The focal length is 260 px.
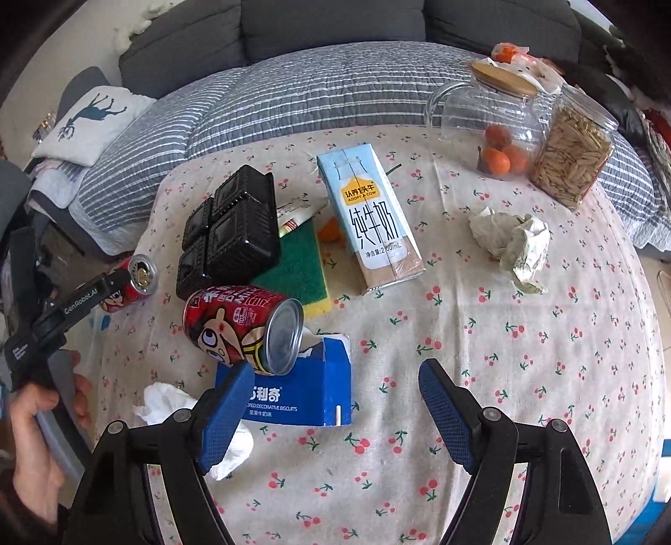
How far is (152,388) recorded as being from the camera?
144 mm

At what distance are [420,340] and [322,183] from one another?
20.2cm

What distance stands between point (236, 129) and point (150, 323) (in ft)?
1.09

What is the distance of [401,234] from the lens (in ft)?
0.59

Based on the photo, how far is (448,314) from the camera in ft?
0.62

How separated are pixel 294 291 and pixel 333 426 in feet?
0.34

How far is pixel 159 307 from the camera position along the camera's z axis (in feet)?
0.78

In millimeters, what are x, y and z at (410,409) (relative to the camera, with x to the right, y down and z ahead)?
(53, 82, 168)

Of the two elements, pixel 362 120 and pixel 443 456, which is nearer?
pixel 443 456

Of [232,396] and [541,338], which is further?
[541,338]

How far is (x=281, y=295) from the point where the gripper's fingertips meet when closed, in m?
0.06

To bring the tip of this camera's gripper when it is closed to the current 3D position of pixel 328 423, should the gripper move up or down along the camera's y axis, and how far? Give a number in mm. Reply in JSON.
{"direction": "down", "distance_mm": 50}

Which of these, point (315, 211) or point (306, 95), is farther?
point (306, 95)

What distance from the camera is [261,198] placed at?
199mm

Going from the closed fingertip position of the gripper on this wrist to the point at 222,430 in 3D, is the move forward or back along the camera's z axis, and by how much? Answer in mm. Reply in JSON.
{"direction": "back", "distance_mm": 53}

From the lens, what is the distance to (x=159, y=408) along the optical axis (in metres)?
0.14

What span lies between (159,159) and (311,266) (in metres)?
0.44

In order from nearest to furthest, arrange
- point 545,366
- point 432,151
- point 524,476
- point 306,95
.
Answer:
point 524,476
point 545,366
point 432,151
point 306,95

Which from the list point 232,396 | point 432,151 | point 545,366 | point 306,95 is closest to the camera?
point 232,396

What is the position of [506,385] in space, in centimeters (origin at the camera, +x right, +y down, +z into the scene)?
(12.9, 6.9, 15.9)

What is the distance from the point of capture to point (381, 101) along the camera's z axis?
296mm

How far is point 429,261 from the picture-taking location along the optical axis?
214mm

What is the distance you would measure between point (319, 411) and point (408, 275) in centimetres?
11.3

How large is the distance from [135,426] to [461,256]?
363 mm

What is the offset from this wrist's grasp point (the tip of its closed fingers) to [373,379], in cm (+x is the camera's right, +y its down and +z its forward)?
(2.6, 2.5, 5.3)

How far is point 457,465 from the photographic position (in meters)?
0.14

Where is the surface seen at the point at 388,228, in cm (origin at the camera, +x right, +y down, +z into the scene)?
(3.7, -4.8, 18.1)
